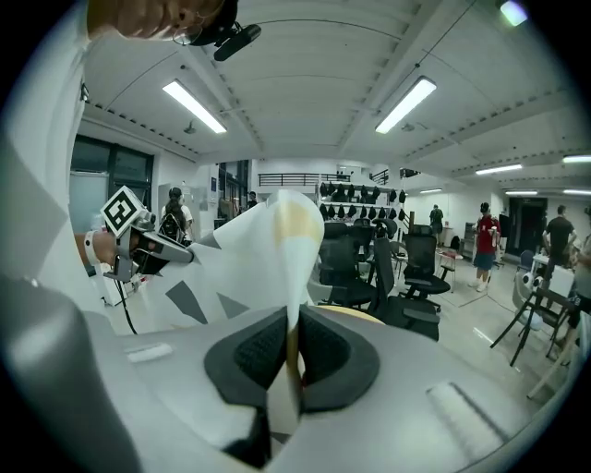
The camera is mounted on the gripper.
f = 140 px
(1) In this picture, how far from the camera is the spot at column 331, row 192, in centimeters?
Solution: 268.1 cm.
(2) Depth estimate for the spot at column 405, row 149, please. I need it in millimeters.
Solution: 2563 mm.
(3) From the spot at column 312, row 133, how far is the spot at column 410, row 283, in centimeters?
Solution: 312.2 cm.
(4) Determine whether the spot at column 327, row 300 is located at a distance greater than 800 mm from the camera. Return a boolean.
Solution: True
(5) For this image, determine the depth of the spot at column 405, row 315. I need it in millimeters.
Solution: 650 mm.
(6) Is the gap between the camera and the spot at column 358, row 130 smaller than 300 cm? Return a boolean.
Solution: True
